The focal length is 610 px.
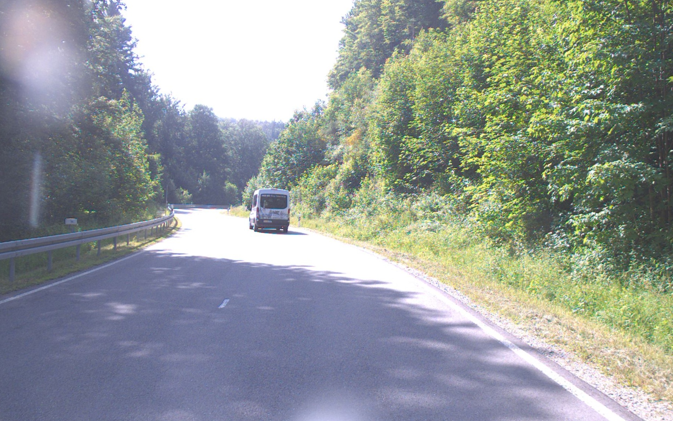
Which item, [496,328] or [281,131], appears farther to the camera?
[281,131]

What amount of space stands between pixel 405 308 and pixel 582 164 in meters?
8.02

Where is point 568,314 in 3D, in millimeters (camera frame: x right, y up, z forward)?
(3563, -1513, 9316)

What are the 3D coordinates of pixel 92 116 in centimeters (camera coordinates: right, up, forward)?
(-1774, 650, 4487)

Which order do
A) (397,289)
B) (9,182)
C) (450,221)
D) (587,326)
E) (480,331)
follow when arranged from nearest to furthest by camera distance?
1. (480,331)
2. (587,326)
3. (397,289)
4. (9,182)
5. (450,221)

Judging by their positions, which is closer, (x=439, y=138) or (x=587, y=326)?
(x=587, y=326)

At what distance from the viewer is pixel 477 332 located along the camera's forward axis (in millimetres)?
7720

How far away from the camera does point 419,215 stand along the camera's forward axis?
3069cm

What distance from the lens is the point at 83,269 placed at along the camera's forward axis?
14744mm

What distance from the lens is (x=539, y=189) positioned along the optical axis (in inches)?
692

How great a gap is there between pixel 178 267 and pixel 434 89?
20.3 meters

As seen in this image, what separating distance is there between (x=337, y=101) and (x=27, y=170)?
6159 cm

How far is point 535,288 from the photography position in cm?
1277

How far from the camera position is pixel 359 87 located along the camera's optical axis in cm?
7482

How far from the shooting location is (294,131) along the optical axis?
78.2 m

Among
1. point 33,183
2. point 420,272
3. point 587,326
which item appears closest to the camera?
point 587,326

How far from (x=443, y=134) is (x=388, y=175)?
942 centimetres

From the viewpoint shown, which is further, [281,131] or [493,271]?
[281,131]

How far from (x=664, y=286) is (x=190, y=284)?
8472mm

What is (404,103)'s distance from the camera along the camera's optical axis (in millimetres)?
38135

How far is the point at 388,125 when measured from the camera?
128ft

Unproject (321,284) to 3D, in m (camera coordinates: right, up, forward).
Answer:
(-0.30, -1.42, 12.43)

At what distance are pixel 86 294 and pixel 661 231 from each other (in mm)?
10493
